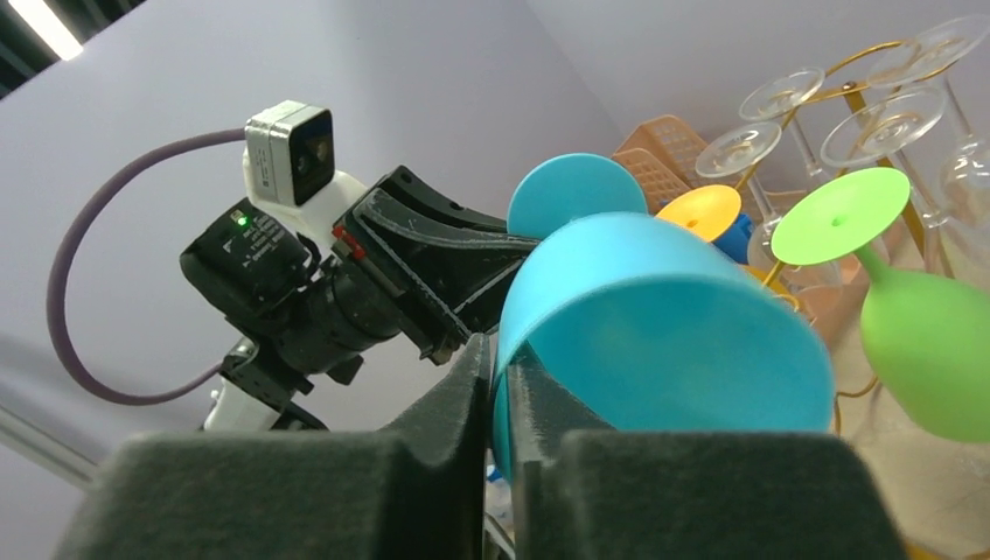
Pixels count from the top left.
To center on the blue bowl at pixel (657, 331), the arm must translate right.
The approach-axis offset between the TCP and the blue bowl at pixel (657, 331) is 9 mm.
